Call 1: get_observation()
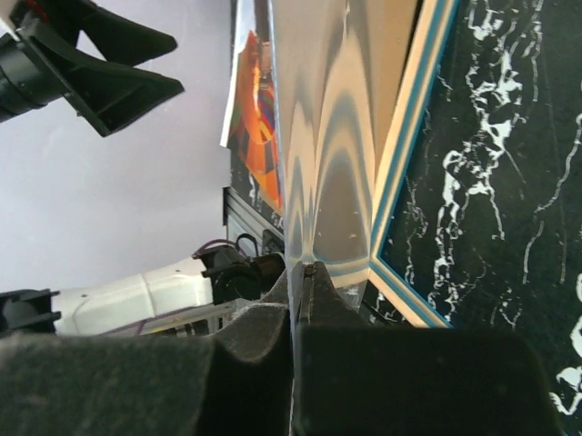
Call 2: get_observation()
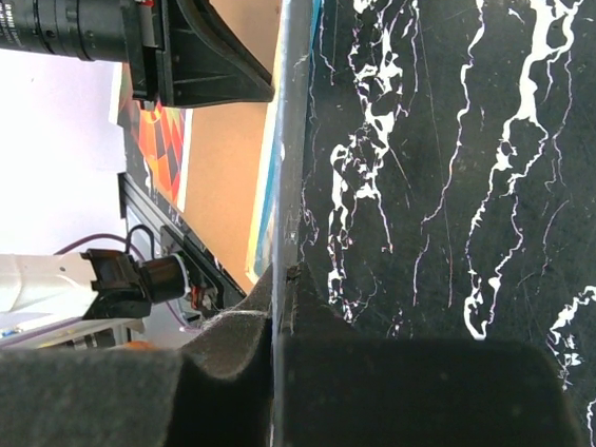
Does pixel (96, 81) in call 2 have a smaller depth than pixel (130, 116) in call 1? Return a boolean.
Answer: false
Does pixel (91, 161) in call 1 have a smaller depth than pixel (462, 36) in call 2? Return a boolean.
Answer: false
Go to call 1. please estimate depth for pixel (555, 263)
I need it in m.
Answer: 0.28 meters
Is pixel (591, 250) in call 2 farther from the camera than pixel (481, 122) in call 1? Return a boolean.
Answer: false
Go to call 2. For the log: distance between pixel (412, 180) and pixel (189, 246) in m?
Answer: 0.43 meters
